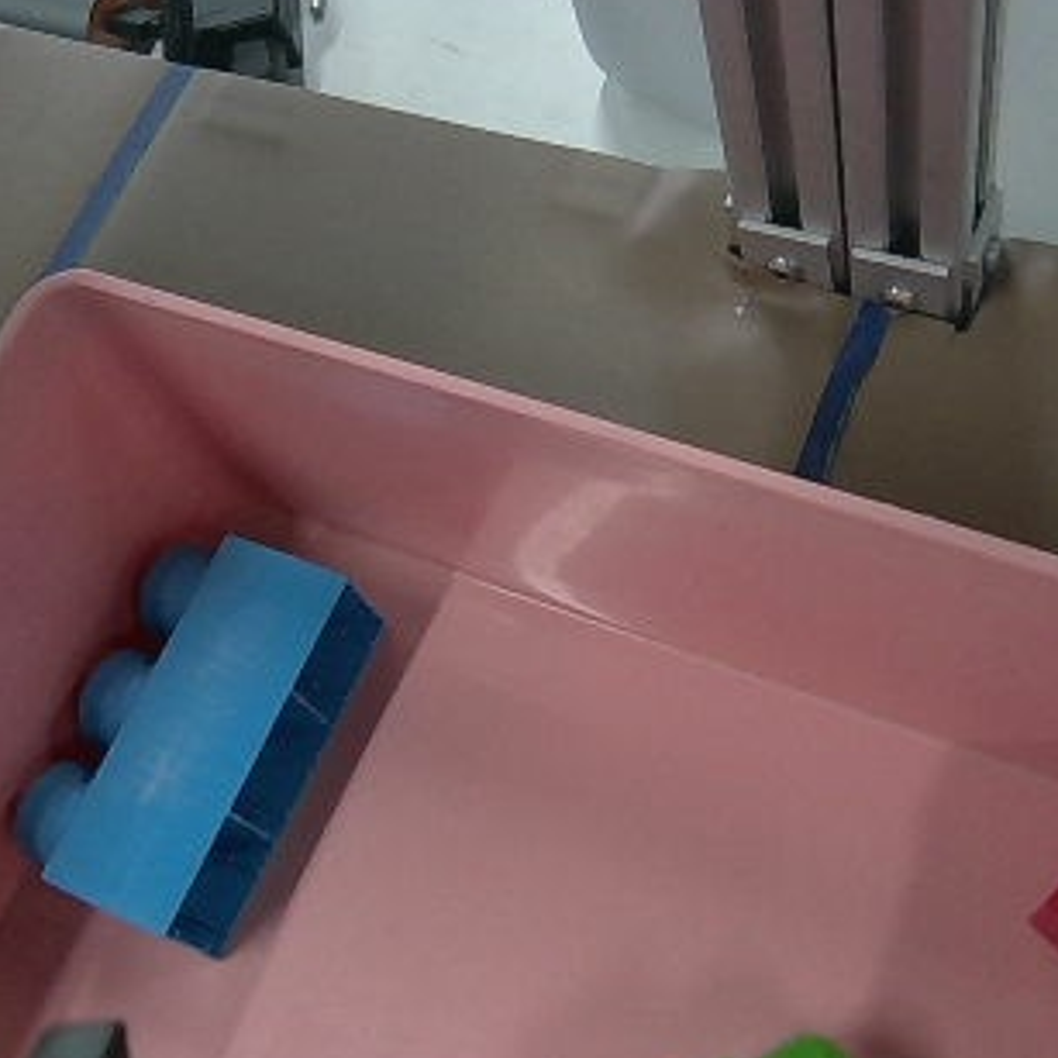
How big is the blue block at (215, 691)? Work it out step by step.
Actual span ≈ 9.3 cm
Endpoints: (108, 911), (282, 555)
Span in the image = √((282 − 108)² + (911 − 555)²) = 396 px
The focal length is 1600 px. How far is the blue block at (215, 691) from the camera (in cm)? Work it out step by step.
Depth = focal length × actual span / span in the image = 1600 × 9.3 / 396 = 37.6 cm
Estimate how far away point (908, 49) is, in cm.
34.2
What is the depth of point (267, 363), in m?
0.355
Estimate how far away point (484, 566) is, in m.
0.409
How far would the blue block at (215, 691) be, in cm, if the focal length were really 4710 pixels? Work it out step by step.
Depth = focal length × actual span / span in the image = 4710 × 9.3 / 396 = 110.6 cm
